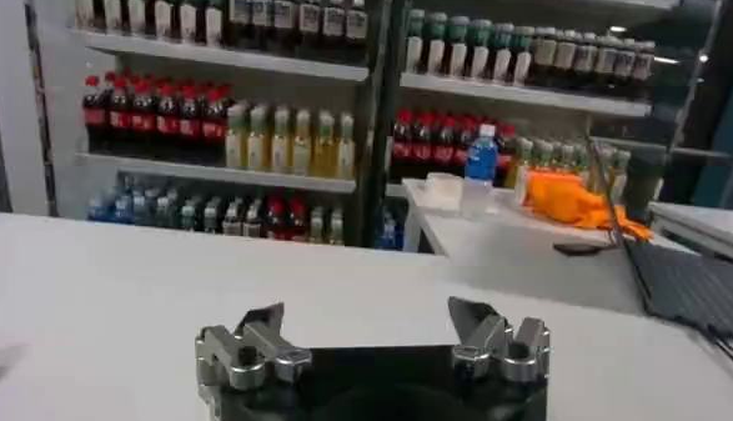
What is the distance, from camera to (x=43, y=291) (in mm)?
444

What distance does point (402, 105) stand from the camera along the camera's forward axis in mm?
1556

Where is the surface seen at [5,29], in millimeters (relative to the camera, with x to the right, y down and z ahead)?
(-1501, -751, 1703)

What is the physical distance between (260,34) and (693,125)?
93.62 inches

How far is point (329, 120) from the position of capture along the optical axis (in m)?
1.348

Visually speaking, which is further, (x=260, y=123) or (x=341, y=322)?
(x=260, y=123)

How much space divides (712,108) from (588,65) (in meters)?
1.465

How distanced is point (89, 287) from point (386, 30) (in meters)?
0.983

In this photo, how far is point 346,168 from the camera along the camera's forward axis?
4.536ft

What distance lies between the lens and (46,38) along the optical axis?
1.138m

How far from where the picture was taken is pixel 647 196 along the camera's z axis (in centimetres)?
142.6

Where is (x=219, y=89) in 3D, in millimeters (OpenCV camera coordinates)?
(-492, -403, 1380)

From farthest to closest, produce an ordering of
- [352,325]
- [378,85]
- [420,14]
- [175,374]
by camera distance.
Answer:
[420,14] > [378,85] > [352,325] > [175,374]

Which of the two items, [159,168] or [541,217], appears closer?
[541,217]

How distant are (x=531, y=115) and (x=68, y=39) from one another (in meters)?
1.633

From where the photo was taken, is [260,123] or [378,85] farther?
[260,123]

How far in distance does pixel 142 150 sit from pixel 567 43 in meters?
1.436

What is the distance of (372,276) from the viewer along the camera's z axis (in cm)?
58.7

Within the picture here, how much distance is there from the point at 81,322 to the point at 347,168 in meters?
1.038

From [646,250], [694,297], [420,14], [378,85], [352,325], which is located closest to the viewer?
[352,325]

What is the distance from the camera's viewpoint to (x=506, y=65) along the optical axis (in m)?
1.377

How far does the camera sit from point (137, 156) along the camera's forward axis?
1305mm

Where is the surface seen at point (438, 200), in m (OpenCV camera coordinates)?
(0.186, -0.025, 1.072)
